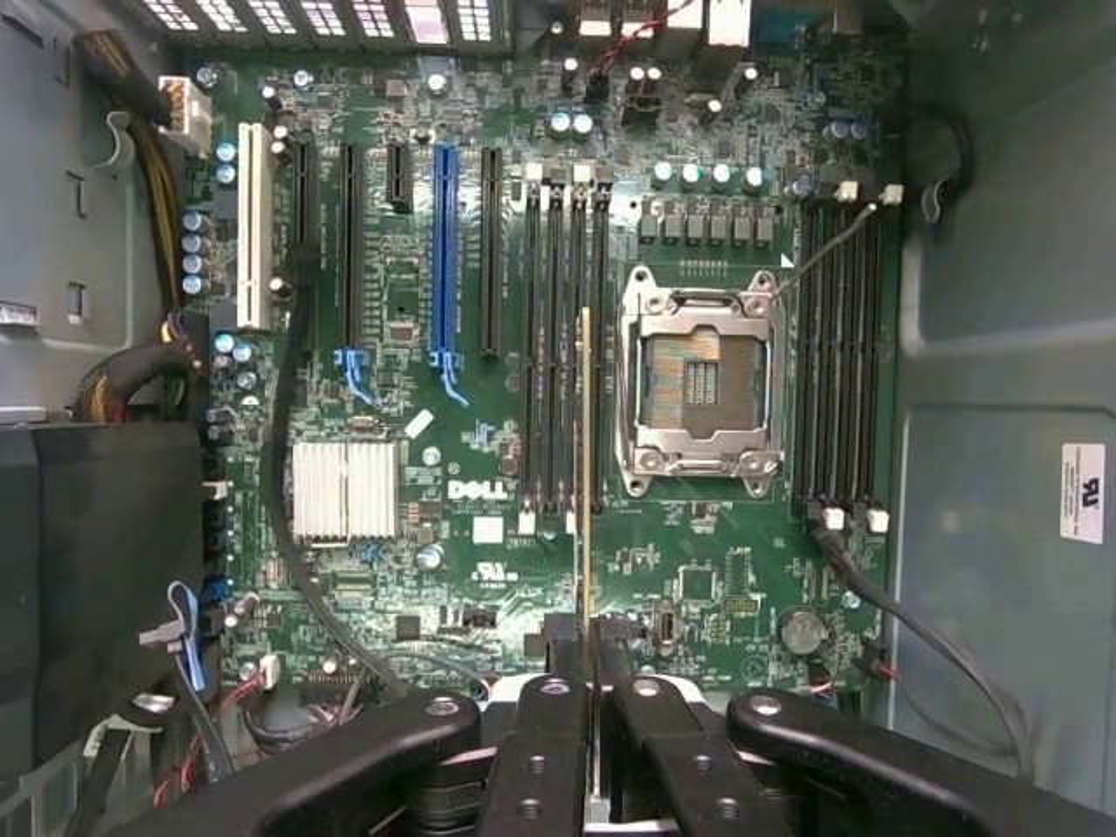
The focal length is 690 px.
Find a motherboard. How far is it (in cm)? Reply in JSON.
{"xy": [618, 471], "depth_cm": 31.4}
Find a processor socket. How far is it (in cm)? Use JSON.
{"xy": [703, 349], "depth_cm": 31.1}
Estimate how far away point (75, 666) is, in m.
0.209
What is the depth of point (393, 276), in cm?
30.7
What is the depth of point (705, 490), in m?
0.317
